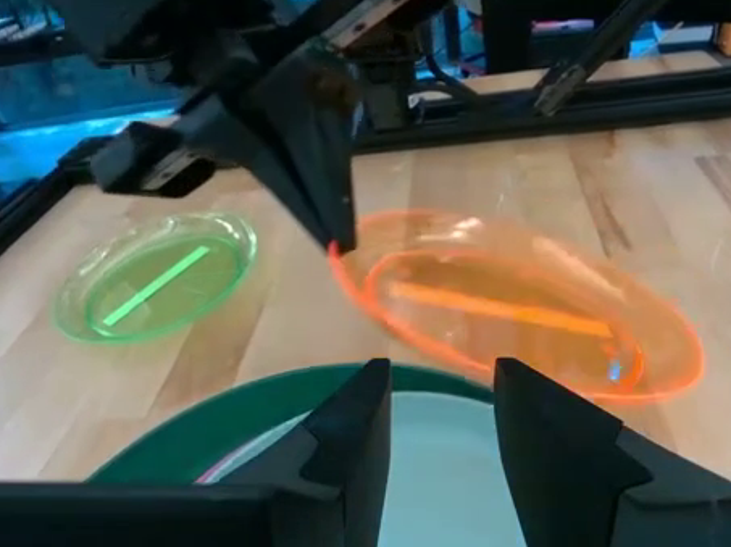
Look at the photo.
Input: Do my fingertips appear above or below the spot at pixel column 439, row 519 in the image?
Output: Above
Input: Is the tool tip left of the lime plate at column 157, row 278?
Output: No
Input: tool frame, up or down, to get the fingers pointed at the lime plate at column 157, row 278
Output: down
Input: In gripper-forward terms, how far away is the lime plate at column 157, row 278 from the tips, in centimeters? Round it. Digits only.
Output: 30
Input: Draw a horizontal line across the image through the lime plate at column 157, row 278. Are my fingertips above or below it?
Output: Below
